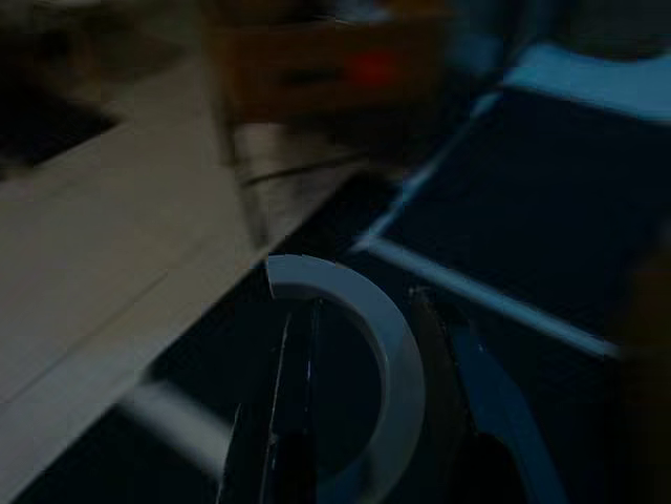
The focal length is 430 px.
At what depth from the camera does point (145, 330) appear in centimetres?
95.6

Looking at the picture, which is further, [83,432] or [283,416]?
[83,432]

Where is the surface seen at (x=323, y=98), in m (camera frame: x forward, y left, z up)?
(0.876, 0.030, 0.307)

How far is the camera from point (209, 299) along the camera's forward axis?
101.3 centimetres

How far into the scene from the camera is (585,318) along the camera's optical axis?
987 mm

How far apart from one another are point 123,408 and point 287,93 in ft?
2.288

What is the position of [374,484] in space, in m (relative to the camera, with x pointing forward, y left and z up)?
(0.084, -0.007, -0.046)

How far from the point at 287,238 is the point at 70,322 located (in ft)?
1.788

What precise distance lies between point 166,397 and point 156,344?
135 mm

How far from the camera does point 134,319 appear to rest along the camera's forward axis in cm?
97.7

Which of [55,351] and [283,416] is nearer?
[283,416]

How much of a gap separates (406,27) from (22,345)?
1050mm

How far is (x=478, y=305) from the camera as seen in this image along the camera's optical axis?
3.289 feet

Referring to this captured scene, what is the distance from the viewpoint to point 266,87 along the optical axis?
839 millimetres

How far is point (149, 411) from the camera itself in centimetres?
82.6

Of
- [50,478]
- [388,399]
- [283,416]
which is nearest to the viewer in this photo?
[283,416]

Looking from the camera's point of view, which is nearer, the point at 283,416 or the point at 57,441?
the point at 283,416

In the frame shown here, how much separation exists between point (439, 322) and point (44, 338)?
1.107 m

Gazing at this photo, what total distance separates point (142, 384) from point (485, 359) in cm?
93.0

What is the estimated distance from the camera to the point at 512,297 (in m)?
1.021

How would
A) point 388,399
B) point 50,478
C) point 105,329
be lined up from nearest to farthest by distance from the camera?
point 388,399, point 50,478, point 105,329

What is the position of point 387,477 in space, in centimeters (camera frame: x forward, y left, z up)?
(8.4, -1.0, -4.5)

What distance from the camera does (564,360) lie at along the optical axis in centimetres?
91.1
